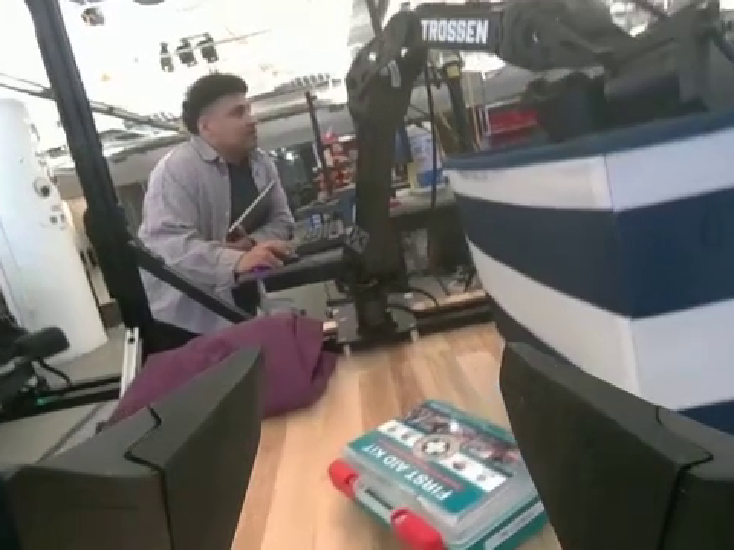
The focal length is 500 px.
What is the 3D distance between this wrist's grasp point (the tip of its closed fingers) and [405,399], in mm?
504

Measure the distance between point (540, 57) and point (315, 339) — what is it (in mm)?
445

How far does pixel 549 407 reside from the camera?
8.7 centimetres

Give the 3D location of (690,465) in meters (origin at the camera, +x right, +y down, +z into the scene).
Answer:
(0.038, 0.022, 0.060)

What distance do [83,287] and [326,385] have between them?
3.704m

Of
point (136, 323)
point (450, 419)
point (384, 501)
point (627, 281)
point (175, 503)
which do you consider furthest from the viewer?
point (136, 323)

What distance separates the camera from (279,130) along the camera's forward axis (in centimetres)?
455.0

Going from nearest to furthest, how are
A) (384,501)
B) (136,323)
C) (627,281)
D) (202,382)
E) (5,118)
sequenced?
(202,382) → (627,281) → (384,501) → (136,323) → (5,118)

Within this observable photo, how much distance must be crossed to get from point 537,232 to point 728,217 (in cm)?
11.3

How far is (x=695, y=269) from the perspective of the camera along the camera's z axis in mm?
280

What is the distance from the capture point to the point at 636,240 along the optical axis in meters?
0.274

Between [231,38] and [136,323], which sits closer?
[136,323]

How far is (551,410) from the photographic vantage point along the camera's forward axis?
0.087 meters

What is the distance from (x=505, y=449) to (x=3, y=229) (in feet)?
13.439

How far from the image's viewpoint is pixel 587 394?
0.080 m

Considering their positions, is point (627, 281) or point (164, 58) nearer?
point (627, 281)

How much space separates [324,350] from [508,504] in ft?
1.607

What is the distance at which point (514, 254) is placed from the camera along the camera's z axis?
425mm

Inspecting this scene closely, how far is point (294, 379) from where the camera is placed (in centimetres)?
62.8

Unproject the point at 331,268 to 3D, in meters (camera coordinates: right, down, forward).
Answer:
(-0.094, -0.017, 1.262)

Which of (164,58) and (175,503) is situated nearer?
(175,503)

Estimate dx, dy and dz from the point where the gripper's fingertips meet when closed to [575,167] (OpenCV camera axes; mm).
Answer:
(112, -79, 172)

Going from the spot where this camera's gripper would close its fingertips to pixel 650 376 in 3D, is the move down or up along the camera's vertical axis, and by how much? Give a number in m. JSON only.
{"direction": "down", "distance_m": 0.041}

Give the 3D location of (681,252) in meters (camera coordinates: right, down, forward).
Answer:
(0.169, -0.012, 0.277)

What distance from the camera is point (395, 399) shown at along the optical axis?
59.9cm

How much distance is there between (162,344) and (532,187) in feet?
2.129

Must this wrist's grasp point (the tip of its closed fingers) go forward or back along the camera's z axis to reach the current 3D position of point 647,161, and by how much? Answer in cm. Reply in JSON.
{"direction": "forward", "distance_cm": 15.1}
